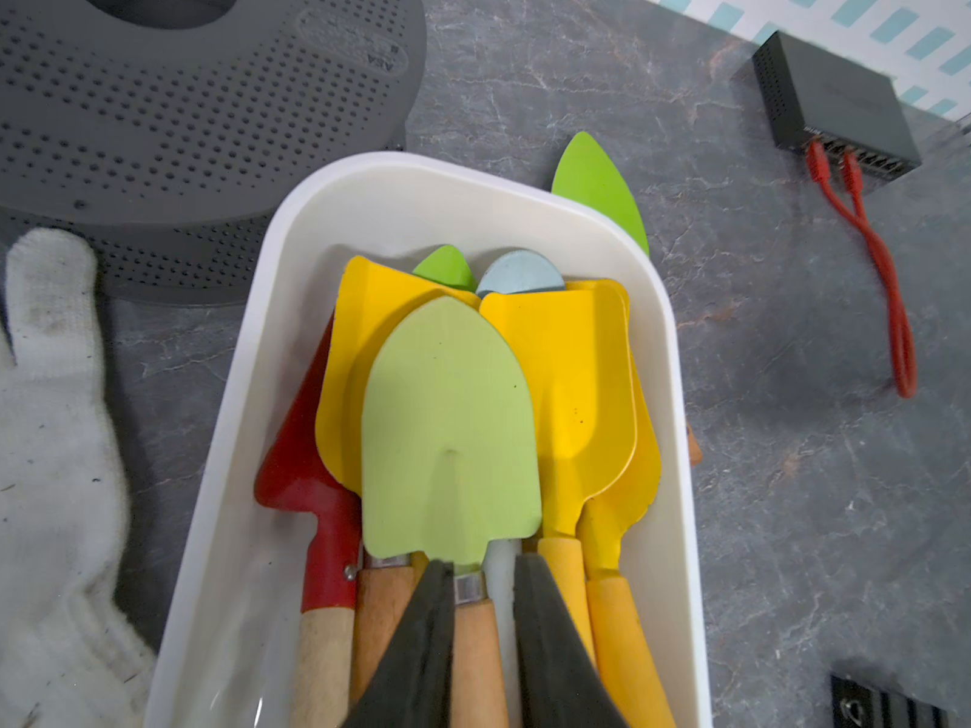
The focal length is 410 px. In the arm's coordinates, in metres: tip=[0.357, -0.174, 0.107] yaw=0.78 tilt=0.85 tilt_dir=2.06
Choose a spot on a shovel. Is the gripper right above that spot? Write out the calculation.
Shovel: pixel (297, 486)
Going straight down, the gripper lands at: (411, 545)
Gap right in the image ≈ -0.047 m
Gap up in the image ≈ 0.022 m
Image right, in the arm's axes = (cos(yaw), sin(yaw)) = (cos(0.78), sin(0.78)) = (0.711, 0.703)
Image up, in the arm's axes = (-sin(yaw), cos(yaw)) = (-0.703, 0.711)
Move = gap right × image right + gap up × image up = -0.047 × (0.711, 0.703) + 0.022 × (-0.703, 0.711) = (-0.049, -0.017) m
New position = tip + move = (0.357, -0.174) + (-0.049, -0.017) = (0.308, -0.191) m
Length of the move = √((-0.049)² + (-0.017)²) = 0.052 m
Lined up (within 0.02 m)? 0.052 ≥ 0.02, so no
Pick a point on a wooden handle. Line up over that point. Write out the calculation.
Wooden handle: pixel (386, 585)
Going straight down, the gripper lands at: (411, 545)
Gap right in the image ≈ -0.016 m
Gap up in the image ≈ -0.006 m
Image right, in the arm's axes = (cos(yaw), sin(yaw)) = (cos(0.78), sin(0.78)) = (0.711, 0.703)
Image up, in the arm's axes = (-sin(yaw), cos(yaw)) = (-0.703, 0.711)
Move = gap right × image right + gap up × image up = -0.016 × (0.711, 0.703) + (-0.006) × (-0.703, 0.711) = (-0.007, -0.016) m
New position = tip + move = (0.357, -0.174) + (-0.007, -0.016) = (0.350, -0.190) m
Length of the move = √((-0.007)² + (-0.016)²) = 0.017 m
Lined up to begin with (within 0.02 m)? 0.017 < 0.02, so yes
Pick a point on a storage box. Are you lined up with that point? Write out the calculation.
Storage box: pixel (382, 205)
Going straight down, the gripper lands at: (411, 545)
Gap right in the image ≈ -0.028 m
Gap up in the image ≈ 0.118 m
Image right, in the arm's axes = (cos(yaw), sin(yaw)) = (cos(0.78), sin(0.78)) = (0.711, 0.703)
Image up, in the arm's axes = (-sin(yaw), cos(yaw)) = (-0.703, 0.711)
Move = gap right × image right + gap up × image up = -0.028 × (0.711, 0.703) + 0.118 × (-0.703, 0.711) = (-0.103, 0.064) m
New position = tip + move = (0.357, -0.174) + (-0.103, 0.064) = (0.254, -0.110) m
Length of the move = √((-0.103)² + 0.064²) = 0.121 m
Lined up (within 0.02 m)? 0.121 ≥ 0.02, so no
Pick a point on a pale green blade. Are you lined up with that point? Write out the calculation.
Pale green blade: pixel (446, 423)
Going straight down, the gripper lands at: (411, 545)
Gap right in the image ≈ -0.001 m
Gap up in the image ≈ 0.040 m
Image right, in the arm's axes = (cos(yaw), sin(yaw)) = (cos(0.78), sin(0.78)) = (0.711, 0.703)
Image up, in the arm's axes = (-sin(yaw), cos(yaw)) = (-0.703, 0.711)
Move = gap right × image right + gap up × image up = -0.001 × (0.711, 0.703) + 0.040 × (-0.703, 0.711) = (-0.029, 0.028) m
New position = tip + move = (0.357, -0.174) + (-0.029, 0.028) = (0.328, -0.146) m
Length of the move = √((-0.029)² + 0.028²) = 0.040 m
Lined up (within 0.02 m)? 0.040 ≥ 0.02, so no
